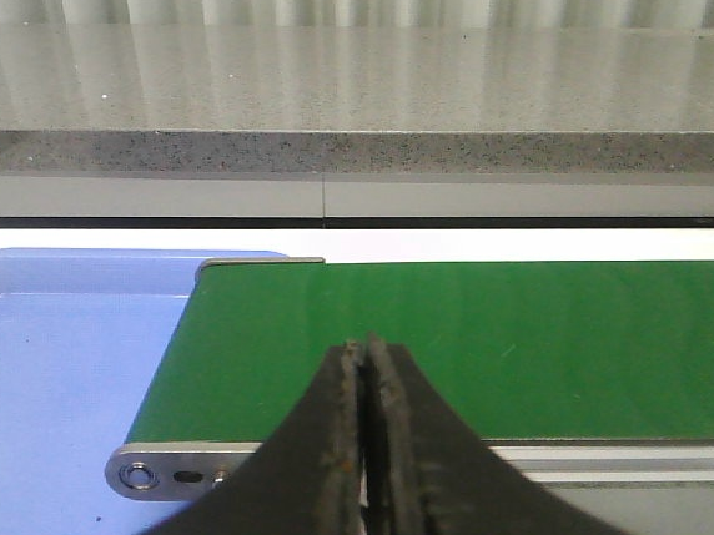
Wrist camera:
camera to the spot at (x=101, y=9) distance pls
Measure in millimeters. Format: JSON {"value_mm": 985}
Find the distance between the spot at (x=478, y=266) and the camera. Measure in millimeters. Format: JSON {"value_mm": 380}
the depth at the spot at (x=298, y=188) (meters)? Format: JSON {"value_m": 0.56}
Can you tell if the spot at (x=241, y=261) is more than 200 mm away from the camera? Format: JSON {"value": true}
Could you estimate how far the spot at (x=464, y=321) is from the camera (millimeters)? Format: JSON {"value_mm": 328}
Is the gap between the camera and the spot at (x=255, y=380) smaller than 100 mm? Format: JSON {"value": false}
